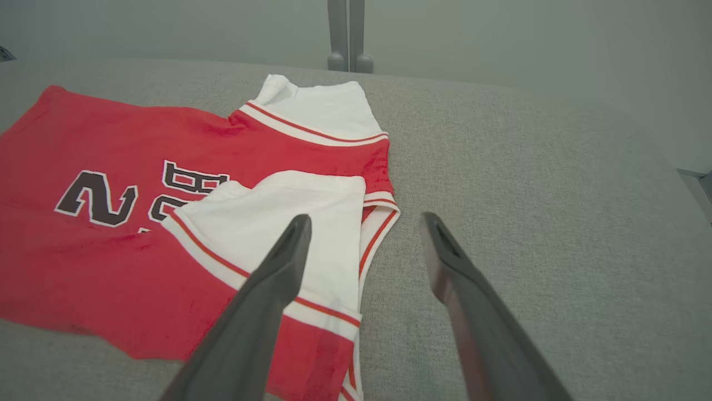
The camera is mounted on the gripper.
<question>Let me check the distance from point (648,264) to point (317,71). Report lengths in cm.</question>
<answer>43.0</answer>
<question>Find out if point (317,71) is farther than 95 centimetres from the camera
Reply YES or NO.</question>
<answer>NO</answer>
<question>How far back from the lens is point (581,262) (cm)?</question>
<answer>22.0</answer>
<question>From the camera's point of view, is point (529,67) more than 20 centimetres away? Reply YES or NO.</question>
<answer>YES</answer>
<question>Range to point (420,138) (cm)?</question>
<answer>29.2</answer>
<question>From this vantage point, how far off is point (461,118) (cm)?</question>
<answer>31.6</answer>
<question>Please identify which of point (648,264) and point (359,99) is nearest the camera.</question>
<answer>point (648,264)</answer>
